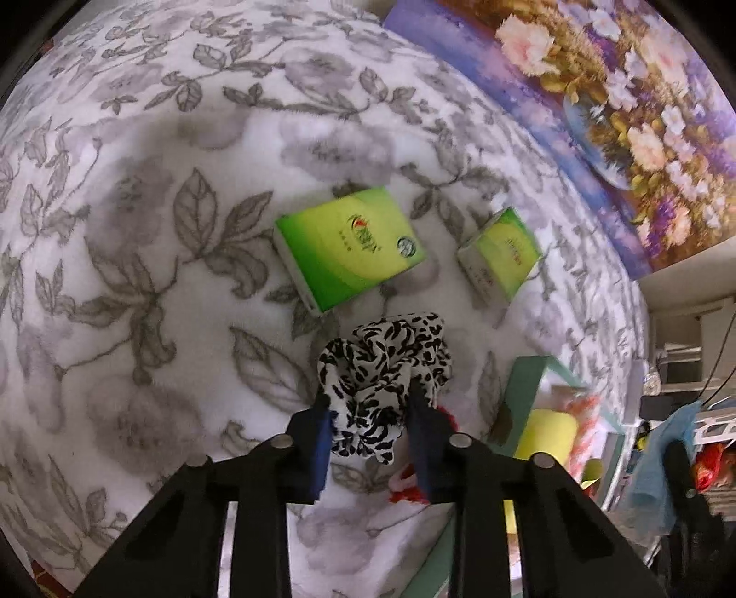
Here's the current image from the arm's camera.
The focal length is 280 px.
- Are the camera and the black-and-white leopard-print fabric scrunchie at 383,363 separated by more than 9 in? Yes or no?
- No
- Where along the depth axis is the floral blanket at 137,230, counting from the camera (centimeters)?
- Roughly 11 cm
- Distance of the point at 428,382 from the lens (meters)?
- Roughly 0.12 m
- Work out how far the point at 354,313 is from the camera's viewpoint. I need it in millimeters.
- Roughly 151 mm
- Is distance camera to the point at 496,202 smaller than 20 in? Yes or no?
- Yes
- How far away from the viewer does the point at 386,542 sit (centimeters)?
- Roughly 14 cm
